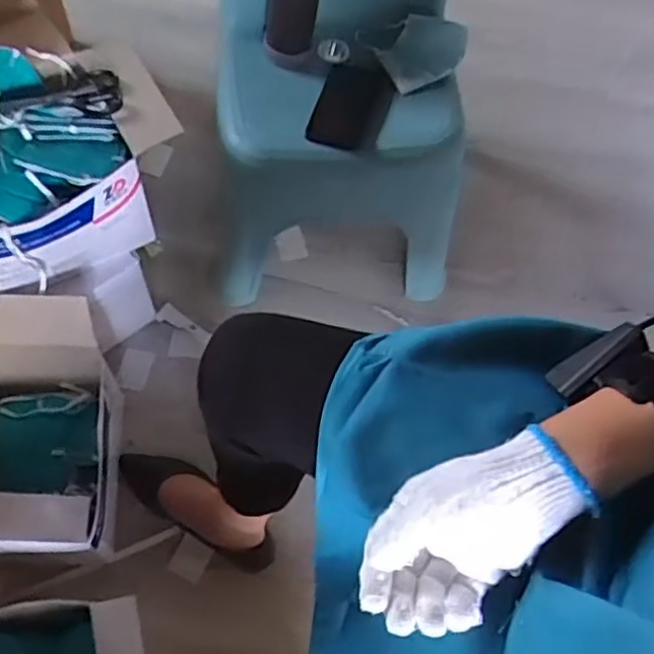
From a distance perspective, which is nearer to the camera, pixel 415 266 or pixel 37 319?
pixel 37 319

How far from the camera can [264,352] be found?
603 mm

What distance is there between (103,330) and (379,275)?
50.5 cm

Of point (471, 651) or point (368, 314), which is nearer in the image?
point (471, 651)

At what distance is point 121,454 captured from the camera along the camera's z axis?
3.247ft

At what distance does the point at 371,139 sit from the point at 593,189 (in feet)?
2.333

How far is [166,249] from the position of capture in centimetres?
117.6

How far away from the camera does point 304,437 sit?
60.5cm

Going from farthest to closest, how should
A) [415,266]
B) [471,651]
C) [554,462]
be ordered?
[415,266], [471,651], [554,462]

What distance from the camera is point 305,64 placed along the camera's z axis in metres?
0.996

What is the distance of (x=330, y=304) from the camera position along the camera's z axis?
1201 mm

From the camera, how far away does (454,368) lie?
53.6 cm

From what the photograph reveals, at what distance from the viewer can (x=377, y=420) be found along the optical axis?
1.694ft

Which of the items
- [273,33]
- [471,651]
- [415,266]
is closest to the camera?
[471,651]

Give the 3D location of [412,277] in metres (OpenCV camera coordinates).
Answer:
(0.147, -0.084, 1.174)

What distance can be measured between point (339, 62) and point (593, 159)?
0.728 metres

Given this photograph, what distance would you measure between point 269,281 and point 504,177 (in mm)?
566

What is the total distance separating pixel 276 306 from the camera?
117.4 cm

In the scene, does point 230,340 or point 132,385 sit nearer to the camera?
point 230,340

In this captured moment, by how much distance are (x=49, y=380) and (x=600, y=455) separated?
2.665 feet

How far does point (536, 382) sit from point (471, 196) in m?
0.928

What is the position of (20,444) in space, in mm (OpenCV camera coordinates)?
(-454, 174, 949)

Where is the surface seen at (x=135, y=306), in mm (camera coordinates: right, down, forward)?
(-311, -34, 1062)
